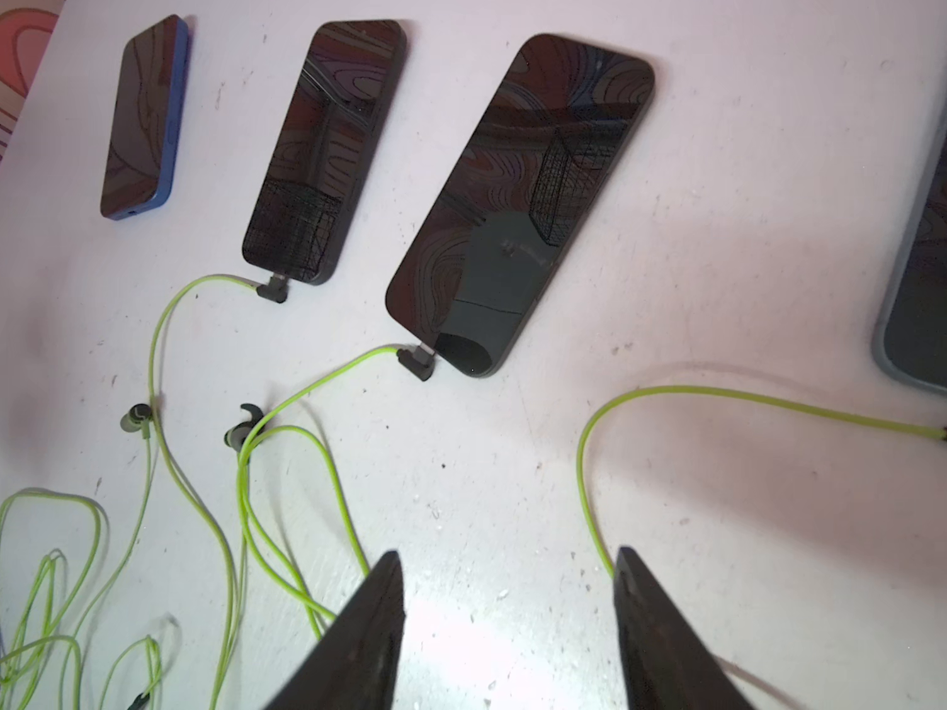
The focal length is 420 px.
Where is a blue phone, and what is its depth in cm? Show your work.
Position in the image: (143, 147)
Opposite edges: (133, 214), (161, 21)
Size in pixels = √((161 - 133)² + (214 - 21)²) = 195 px
Actual size ≈ 15.5 cm
Depth = focal length × actual size / size in pixels = 420 × 15.5 / 195 = 33.4 cm
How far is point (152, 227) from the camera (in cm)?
30.9
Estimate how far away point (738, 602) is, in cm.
14.4
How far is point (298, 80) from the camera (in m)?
0.269
